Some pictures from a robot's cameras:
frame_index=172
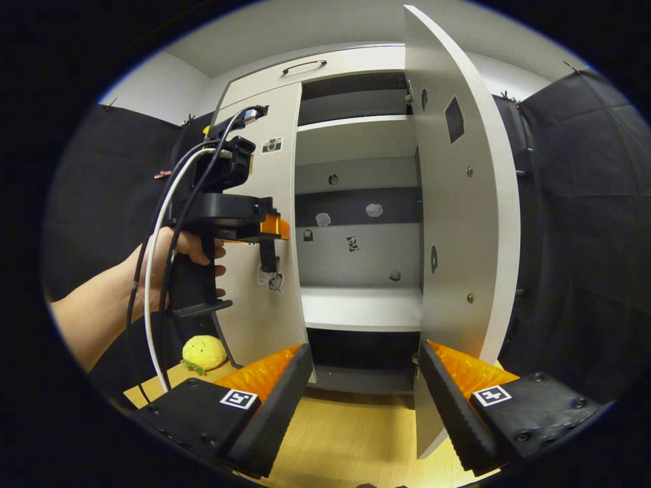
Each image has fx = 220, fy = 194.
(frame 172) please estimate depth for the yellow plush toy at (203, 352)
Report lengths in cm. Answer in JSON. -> {"value_cm": 60.6}
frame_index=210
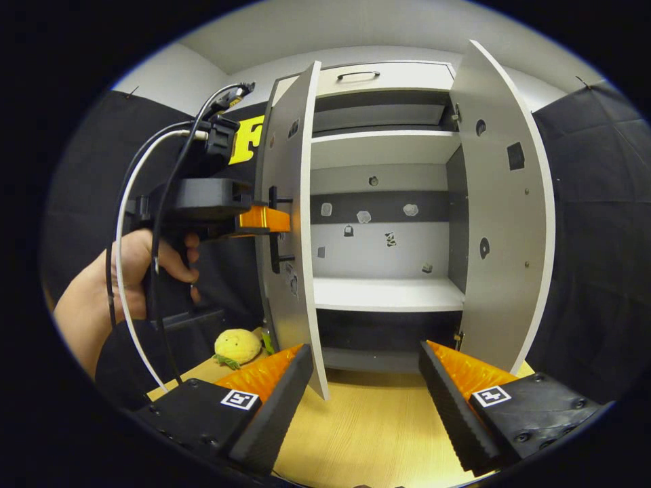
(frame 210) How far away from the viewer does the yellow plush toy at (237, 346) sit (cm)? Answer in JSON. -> {"value_cm": 66.2}
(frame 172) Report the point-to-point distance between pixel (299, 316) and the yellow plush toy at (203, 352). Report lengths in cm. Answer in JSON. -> {"value_cm": 53.4}
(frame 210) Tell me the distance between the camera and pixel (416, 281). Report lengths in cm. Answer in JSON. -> {"value_cm": 62.5}
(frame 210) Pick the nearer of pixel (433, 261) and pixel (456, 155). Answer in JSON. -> {"value": "pixel (456, 155)"}
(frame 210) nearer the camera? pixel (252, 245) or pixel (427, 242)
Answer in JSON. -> {"value": "pixel (427, 242)"}
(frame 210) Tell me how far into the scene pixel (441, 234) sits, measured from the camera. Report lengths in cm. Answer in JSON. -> {"value_cm": 63.6}
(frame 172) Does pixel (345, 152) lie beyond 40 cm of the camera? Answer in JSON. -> {"value": true}
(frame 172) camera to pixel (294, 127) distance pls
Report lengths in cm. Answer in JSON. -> {"value_cm": 36.9}
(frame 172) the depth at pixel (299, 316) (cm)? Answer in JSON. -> {"value_cm": 40.3}
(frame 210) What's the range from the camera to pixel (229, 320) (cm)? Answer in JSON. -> {"value_cm": 101.4}
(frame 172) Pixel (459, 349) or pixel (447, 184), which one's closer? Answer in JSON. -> {"value": "pixel (459, 349)"}
